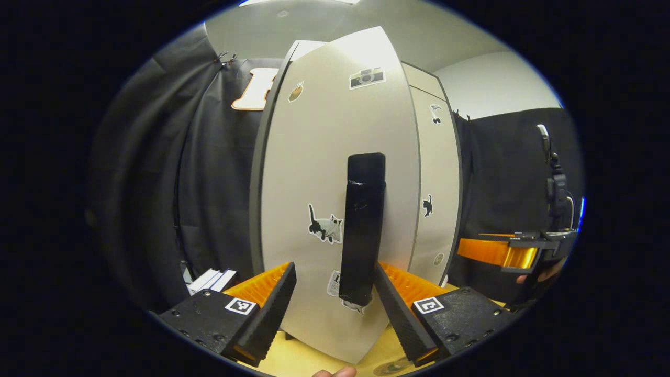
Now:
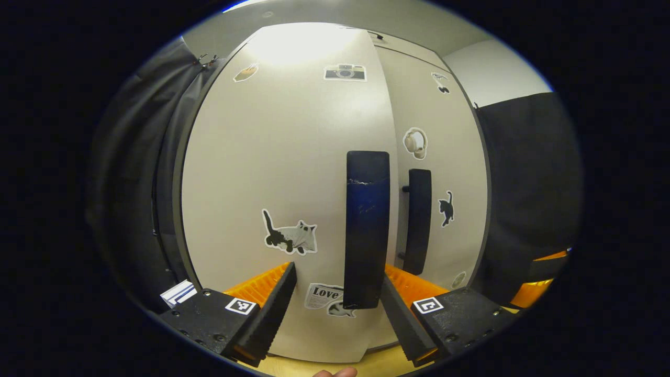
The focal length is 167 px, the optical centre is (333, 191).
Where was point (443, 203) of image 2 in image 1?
[425, 202]
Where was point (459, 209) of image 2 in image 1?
[437, 207]
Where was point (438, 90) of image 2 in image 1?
[432, 120]
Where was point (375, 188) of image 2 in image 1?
moved
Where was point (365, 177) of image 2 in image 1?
moved
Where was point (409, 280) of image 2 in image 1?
on the gripper
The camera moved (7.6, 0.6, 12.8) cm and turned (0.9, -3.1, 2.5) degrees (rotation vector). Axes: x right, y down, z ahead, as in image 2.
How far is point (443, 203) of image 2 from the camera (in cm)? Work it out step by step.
Match in image 1: (425, 202)
Lens distortion: too large to triangulate
Depth ≈ 19.5 cm
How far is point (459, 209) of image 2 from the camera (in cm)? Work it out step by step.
Match in image 1: (437, 207)
Lens distortion: too large to triangulate
Depth ≈ 19.5 cm
